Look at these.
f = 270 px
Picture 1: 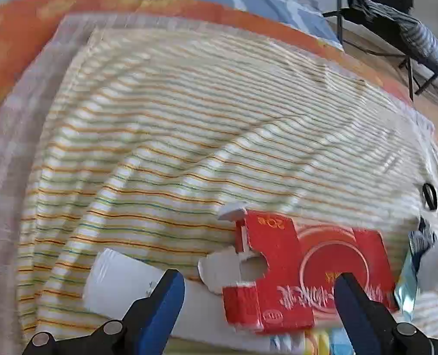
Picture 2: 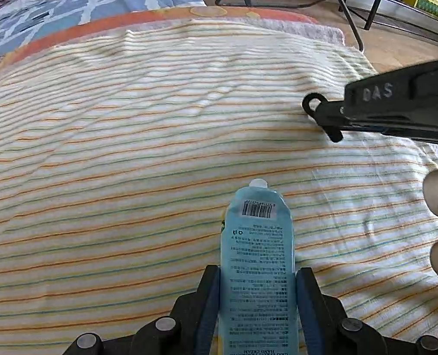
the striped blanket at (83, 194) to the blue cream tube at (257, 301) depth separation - 48 mm
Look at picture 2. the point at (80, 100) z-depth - 209 mm
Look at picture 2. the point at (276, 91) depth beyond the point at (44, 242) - 89 mm
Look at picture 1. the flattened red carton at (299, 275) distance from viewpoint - 150 mm
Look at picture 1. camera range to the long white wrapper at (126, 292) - 135 mm
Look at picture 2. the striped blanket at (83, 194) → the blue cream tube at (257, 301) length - 123 mm
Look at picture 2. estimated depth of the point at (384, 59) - 1033 mm
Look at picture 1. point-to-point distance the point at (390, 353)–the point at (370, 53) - 1842 mm
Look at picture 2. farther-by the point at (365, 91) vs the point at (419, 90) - 22 mm
